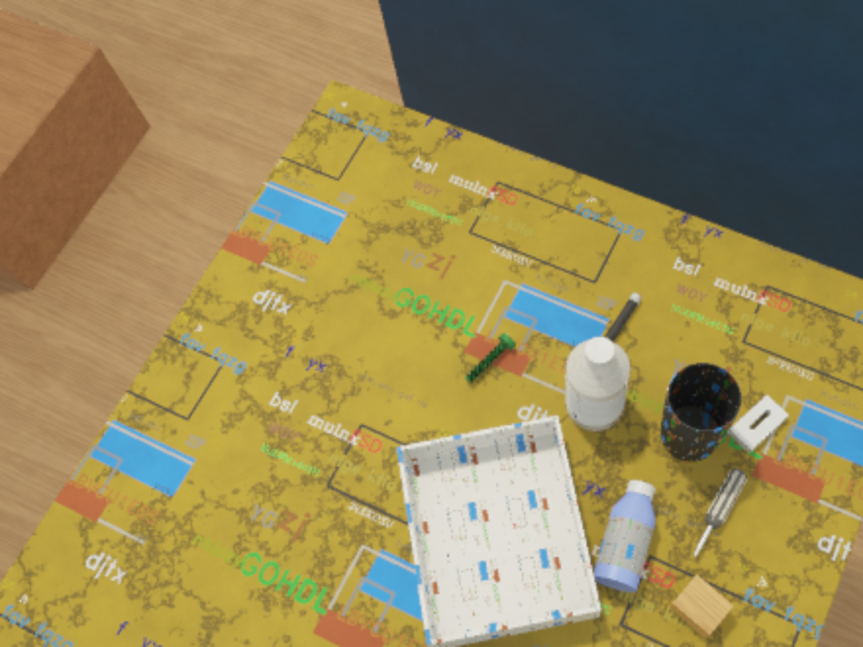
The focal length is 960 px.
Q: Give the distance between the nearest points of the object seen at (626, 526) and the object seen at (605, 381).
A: 76 mm
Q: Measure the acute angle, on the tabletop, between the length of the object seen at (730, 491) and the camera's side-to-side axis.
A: 57°
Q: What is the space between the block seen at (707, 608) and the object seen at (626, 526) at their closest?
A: 40 mm
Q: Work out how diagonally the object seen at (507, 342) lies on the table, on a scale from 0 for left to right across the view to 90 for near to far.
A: 45°
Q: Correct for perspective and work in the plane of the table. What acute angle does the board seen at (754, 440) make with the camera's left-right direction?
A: 40°
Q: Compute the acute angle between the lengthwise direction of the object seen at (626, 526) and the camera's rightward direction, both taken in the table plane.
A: 70°
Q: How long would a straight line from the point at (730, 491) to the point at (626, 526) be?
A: 133 mm
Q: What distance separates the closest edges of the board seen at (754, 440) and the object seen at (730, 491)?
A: 28 mm
